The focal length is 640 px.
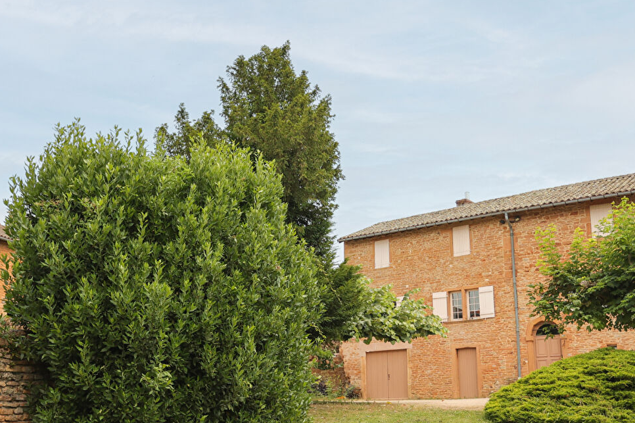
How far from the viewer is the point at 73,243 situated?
7.62 m

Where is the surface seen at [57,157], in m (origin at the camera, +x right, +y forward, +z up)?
(-3.34, 8.29, 0.69)

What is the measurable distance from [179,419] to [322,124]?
34.5ft

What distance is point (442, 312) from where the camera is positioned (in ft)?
84.4

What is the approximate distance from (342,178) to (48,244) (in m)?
11.3

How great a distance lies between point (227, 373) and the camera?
25.5 ft

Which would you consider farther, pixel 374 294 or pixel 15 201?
pixel 374 294

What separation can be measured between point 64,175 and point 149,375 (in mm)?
2733

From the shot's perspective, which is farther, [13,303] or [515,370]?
[515,370]

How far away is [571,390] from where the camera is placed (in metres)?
13.2

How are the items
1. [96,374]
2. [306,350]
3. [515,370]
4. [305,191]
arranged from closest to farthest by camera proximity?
[96,374]
[306,350]
[305,191]
[515,370]

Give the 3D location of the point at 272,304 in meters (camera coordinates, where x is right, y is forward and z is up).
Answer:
(-0.60, 8.50, -1.24)

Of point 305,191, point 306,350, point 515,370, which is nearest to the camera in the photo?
point 306,350

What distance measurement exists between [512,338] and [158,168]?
1875 centimetres

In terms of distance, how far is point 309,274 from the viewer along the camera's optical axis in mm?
9392

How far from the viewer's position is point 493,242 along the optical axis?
82.2 feet

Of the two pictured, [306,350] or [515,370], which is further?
[515,370]

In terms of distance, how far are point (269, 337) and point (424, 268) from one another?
62.3ft

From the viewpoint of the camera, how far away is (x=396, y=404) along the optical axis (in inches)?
696

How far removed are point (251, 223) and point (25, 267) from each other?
2830mm

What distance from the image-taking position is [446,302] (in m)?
25.8

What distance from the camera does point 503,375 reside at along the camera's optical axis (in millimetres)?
23618

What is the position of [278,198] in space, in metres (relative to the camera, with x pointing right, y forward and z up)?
(-0.58, 9.49, 0.19)
